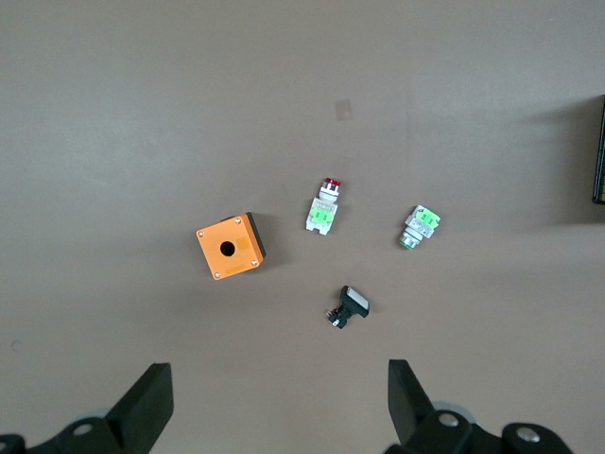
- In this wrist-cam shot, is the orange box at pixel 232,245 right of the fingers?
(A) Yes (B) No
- B
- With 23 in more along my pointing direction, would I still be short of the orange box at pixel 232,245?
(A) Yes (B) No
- B
